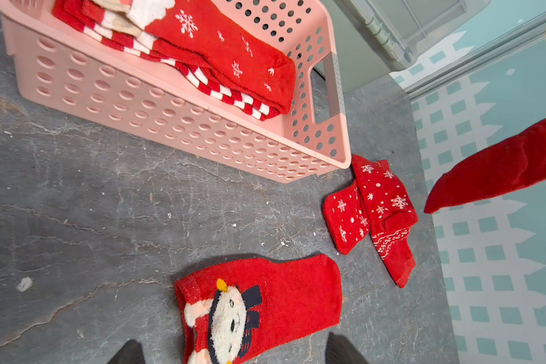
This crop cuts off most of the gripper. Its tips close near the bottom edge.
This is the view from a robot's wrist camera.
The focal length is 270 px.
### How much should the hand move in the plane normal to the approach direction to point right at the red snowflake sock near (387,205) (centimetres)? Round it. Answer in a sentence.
To center the red snowflake sock near (387,205) on the tool axis, the gripper moves 26 cm to the right and 12 cm down.

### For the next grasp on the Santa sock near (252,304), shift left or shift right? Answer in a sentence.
For alignment with the Santa sock near (252,304), the direction of travel is right.

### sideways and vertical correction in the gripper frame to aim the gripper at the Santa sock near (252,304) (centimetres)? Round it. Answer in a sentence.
The sideways and vertical offset from the gripper's axis to the Santa sock near (252,304) is 2 cm to the right and 10 cm down.

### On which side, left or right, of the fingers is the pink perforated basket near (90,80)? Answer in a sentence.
The pink perforated basket near (90,80) is positioned to the gripper's left.

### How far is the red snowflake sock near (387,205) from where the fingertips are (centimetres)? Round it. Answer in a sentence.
The gap between the jaw tips and the red snowflake sock near (387,205) is about 44 cm.

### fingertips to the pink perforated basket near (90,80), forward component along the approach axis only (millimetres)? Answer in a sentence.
The along-axis distance from the fingertips to the pink perforated basket near (90,80) works out to 117 mm.

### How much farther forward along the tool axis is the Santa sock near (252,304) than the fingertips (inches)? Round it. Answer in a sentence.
Along where the gripper points, the separation between its tips and the Santa sock near (252,304) is 5 in.

